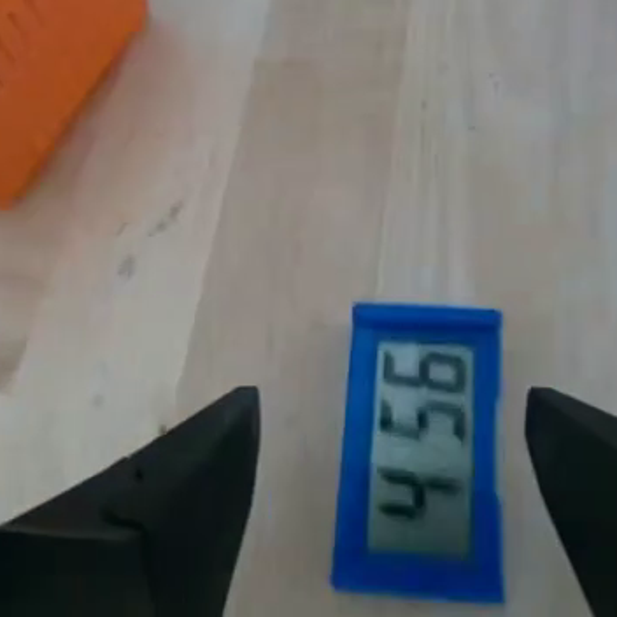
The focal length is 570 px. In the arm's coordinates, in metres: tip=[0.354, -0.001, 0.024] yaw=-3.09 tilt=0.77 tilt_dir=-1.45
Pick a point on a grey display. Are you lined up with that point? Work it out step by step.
Grey display: at (426, 446)
Going straight down, the gripper lands at: (391, 407)
Error right in the image ≈ 0.006 m
Error up in the image ≈ -0.007 m
Image right, in the arm's axes = (cos(yaw), sin(yaw)) = (cos(-3.09), sin(-3.09)) = (-0.999, -0.052)
Image up, in the arm's axes = (-sin(yaw), cos(yaw)) = (0.052, -0.999)
Move = error right × image right + error up × image up = 0.006 × (-0.999, -0.052) + (-0.007) × (0.052, -0.999) = (-0.006, 0.007) m
New position = tip + move = (0.354, -0.001) + (-0.006, 0.007) = (0.348, 0.006) m
Distance to move = √((-0.006)² + 0.007²) = 0.009 m
Lined up (within 0.02 m)? 0.009 < 0.02, so yes
